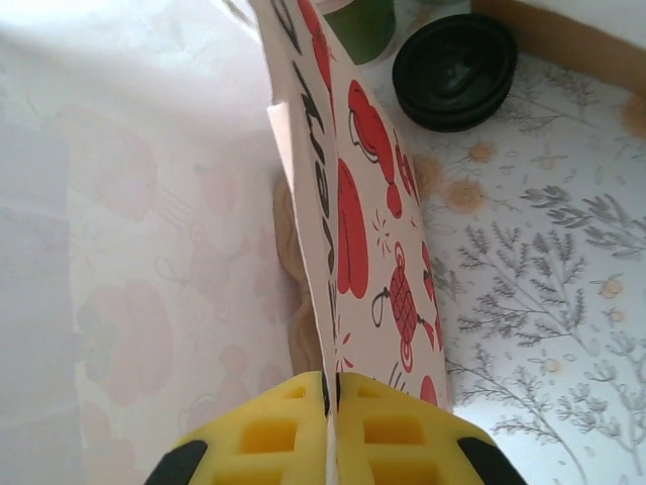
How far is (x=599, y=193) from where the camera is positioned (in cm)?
28.2

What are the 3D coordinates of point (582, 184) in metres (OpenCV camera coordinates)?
(0.189, -0.042, 0.286)

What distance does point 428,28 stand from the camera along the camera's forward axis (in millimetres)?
310

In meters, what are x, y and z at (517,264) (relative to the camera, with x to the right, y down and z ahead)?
(0.144, 0.017, 0.295)

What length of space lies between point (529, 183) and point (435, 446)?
28.6 centimetres

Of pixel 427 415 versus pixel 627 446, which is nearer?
pixel 427 415

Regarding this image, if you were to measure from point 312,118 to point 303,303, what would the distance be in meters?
0.256

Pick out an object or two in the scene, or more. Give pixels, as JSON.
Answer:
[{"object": "bag", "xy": [374, 253]}]

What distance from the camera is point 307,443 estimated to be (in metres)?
0.062

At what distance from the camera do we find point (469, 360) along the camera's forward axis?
0.299 m

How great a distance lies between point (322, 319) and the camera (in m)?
0.076

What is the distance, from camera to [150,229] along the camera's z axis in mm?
241

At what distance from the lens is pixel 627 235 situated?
27.2 centimetres

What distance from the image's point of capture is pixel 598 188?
283 mm

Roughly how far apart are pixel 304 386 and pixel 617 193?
296mm

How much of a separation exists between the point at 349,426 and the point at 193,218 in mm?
225

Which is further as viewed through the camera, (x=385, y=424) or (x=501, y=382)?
(x=501, y=382)

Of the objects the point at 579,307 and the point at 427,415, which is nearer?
the point at 427,415
